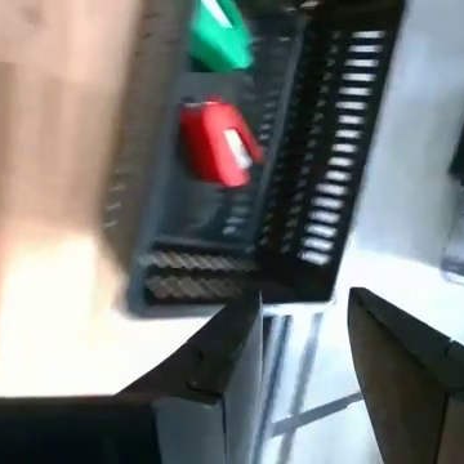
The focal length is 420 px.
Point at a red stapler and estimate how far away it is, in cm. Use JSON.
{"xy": [218, 139], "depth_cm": 17.2}
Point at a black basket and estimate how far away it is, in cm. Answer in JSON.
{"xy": [224, 221], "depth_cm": 20.7}
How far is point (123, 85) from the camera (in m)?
0.16
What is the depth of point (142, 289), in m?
0.12
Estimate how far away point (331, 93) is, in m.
0.20
